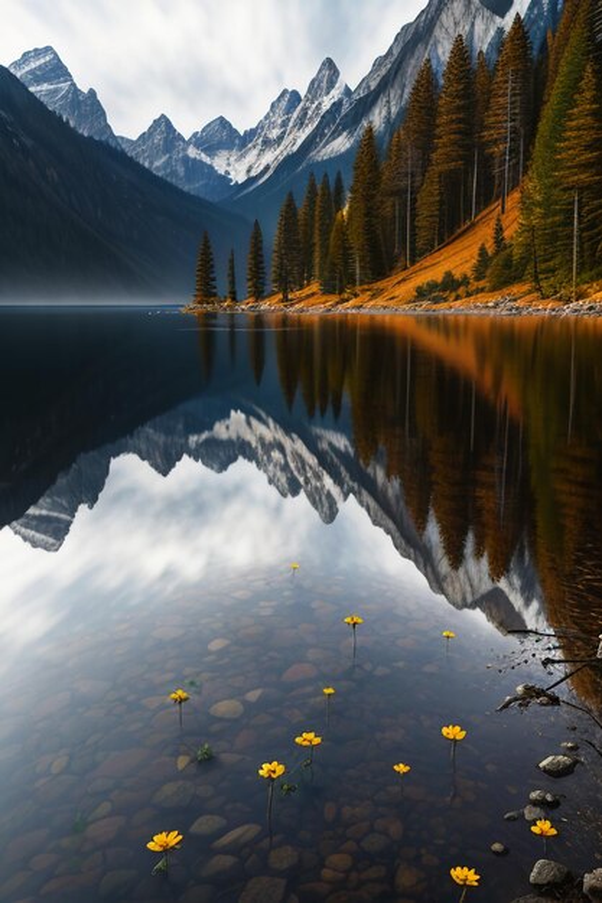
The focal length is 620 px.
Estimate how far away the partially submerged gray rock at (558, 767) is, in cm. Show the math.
Opposite edges: (538, 765), (576, 765)
True size ≈ 28.7 cm
Size in the image = 576 - 538 = 38 px
Distance from the camera = focal length × true size / size in the image = 620 × 28.7 / 38 = 468.3 cm
